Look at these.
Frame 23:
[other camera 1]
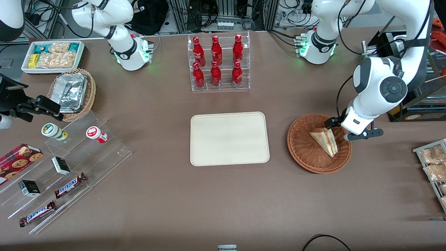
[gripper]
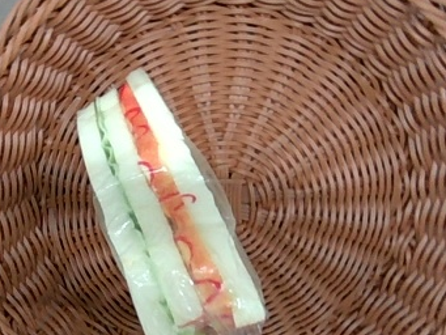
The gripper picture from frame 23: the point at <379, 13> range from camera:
26.8 cm
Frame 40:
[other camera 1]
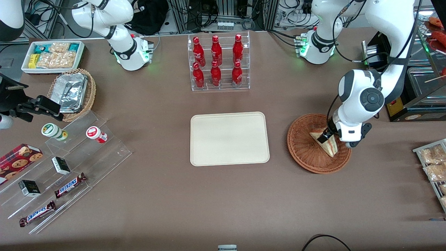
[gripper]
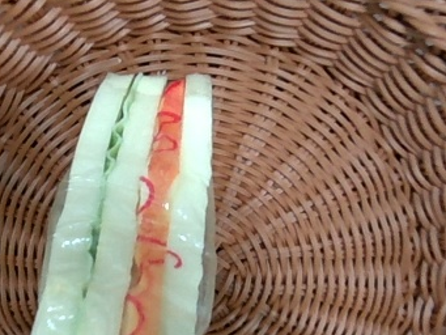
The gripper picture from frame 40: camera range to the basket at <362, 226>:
24.5 cm
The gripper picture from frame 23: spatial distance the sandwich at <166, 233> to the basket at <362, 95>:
15.1 cm
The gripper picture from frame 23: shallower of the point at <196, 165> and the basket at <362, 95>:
the point at <196, 165>
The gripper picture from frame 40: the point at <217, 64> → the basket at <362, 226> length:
10.1 cm
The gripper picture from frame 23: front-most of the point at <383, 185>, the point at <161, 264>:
the point at <161, 264>
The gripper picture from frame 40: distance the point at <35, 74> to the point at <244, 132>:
9.7 cm
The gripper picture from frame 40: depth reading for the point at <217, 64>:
23.8 cm
